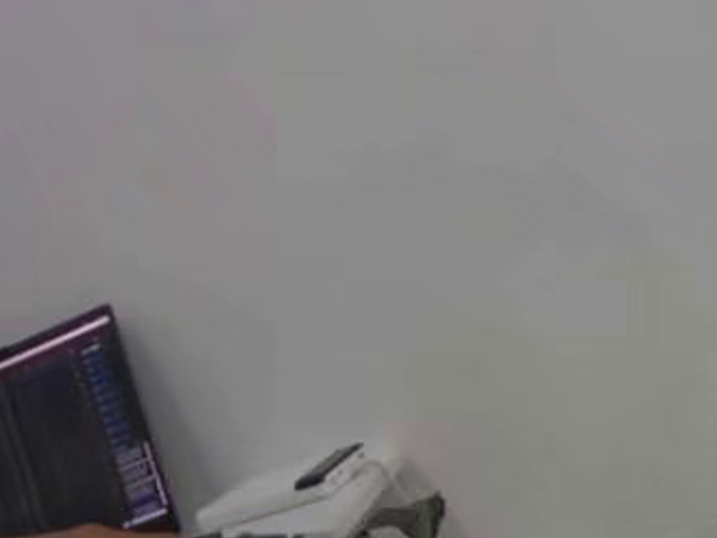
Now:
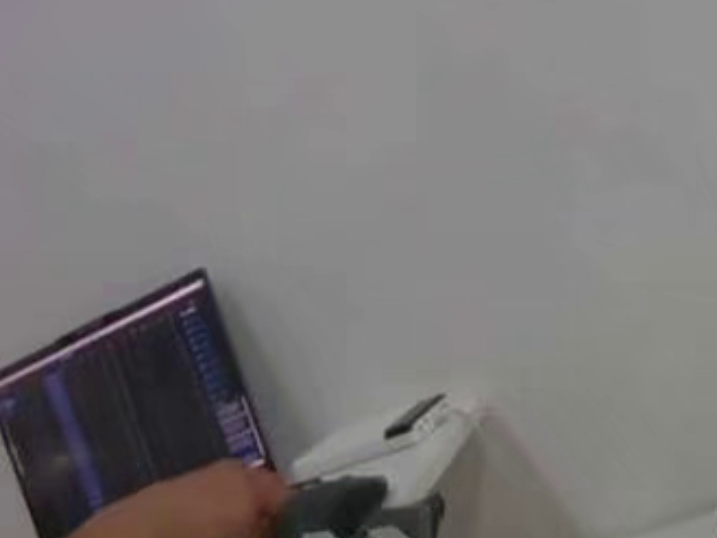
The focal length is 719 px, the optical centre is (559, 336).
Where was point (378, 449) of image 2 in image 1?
[286, 501]
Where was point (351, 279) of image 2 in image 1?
[269, 322]
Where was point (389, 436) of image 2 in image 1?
[299, 488]
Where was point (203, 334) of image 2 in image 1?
[106, 374]
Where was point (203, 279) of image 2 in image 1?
[109, 316]
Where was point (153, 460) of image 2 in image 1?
[42, 509]
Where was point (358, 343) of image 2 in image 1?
[273, 388]
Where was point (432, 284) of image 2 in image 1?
[353, 329]
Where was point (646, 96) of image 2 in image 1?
[576, 149]
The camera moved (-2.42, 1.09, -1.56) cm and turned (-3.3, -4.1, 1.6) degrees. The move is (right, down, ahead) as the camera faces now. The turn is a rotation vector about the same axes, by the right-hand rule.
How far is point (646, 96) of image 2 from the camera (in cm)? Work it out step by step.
Match in image 1: (576, 149)
Lens distortion: small
Without the rotation = (576, 149) rotated by (3.3, 4.1, -1.6) degrees = (622, 102)
Shift in x = 622 - 646 = -24 px
Pixels from centre = 622 - 559 = 63 px
Depth = (focal length * move right - pixels from centre * move ahead) / shift = (719 * (-2.42) - 63 * (-1.56)) / (-24) = (-1739.98 - (-98.28)) / (-24) = -1641.7 / (-24) = 68.4 cm
